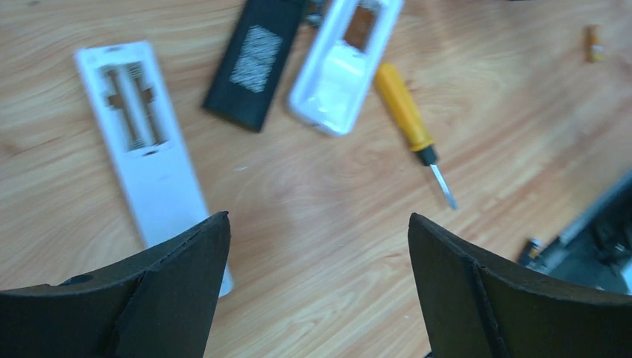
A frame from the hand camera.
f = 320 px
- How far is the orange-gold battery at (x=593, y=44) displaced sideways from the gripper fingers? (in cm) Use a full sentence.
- The TCP must translate sideways to align with the orange-gold battery at (x=593, y=44), by 31.9 centimetres to the right.
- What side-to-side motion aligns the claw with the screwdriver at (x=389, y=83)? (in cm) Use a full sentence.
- The lateral move that lines the hand up with the screwdriver at (x=389, y=83) is 5.3 centimetres to the right.
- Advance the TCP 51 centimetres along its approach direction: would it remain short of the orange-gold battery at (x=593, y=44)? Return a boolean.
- false
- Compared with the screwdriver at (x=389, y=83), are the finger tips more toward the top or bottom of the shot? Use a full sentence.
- The finger tips are nearer the bottom of the shot than the screwdriver at (x=389, y=83).
